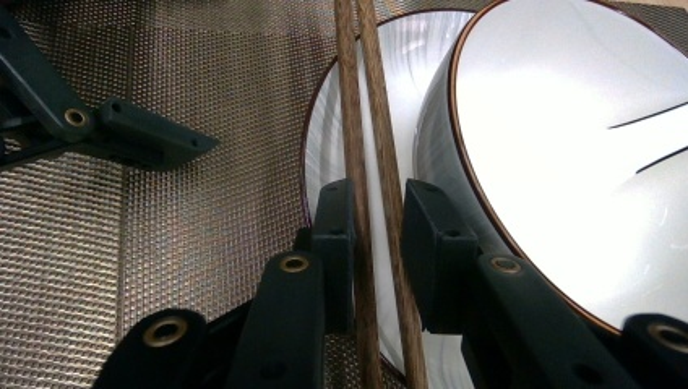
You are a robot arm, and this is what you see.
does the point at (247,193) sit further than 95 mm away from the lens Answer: yes
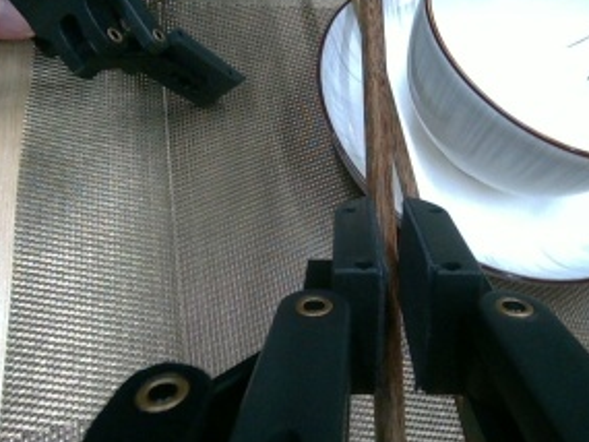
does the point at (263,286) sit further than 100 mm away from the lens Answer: yes
